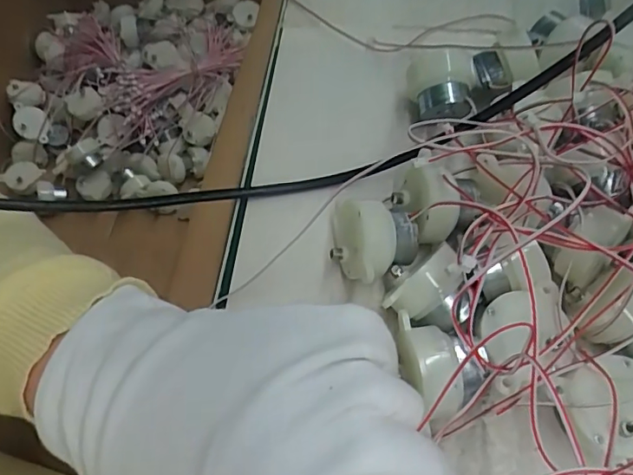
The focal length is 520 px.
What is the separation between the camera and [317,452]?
0.448 ft

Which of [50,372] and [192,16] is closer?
[50,372]

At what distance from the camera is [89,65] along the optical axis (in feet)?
1.741

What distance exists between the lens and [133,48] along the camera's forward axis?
565mm

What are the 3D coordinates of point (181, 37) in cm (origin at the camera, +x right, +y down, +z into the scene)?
(-14.2, -21.1, 55.2)

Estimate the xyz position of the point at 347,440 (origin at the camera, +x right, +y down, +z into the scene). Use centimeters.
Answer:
(0.8, 5.5, 14.1)

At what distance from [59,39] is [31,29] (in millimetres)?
27

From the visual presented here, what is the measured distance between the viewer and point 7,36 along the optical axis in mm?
555

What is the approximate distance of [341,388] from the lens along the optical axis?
15.1 centimetres

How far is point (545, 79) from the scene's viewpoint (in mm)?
216

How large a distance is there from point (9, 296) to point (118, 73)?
14.76 inches

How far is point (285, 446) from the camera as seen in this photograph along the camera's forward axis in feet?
0.448

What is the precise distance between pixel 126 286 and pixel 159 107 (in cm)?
36.1

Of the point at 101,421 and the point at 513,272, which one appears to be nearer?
the point at 101,421

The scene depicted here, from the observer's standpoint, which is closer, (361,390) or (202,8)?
(361,390)

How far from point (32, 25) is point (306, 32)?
0.391 metres

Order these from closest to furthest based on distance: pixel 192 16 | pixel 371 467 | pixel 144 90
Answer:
pixel 371 467, pixel 144 90, pixel 192 16

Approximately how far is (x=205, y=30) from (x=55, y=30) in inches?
6.32

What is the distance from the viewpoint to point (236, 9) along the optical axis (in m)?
0.564

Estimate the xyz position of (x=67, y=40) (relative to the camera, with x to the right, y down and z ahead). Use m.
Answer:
(-0.265, -0.210, 0.557)

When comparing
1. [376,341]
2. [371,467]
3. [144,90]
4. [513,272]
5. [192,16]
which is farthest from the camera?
[192,16]

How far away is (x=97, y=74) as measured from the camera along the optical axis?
0.535m

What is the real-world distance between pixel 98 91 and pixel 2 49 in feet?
0.478
